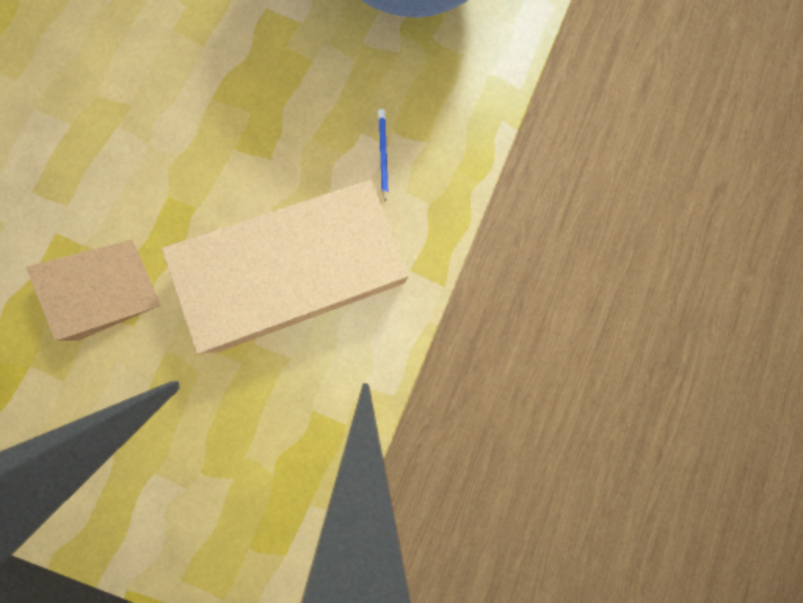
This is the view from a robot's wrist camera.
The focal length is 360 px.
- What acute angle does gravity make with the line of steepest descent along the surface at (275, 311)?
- 90 deg
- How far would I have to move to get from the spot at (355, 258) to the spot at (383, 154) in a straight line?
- 14.0 centimeters
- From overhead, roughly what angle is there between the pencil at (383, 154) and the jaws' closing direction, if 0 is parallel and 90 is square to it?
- 86 deg
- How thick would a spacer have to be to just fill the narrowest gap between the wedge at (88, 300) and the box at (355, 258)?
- 3.9 centimeters
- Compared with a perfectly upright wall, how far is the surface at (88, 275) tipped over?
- 72 deg
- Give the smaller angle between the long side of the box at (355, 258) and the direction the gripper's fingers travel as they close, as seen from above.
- 22 deg
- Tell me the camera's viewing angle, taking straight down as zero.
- 8 deg
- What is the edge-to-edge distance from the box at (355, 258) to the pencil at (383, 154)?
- 1.3 centimeters
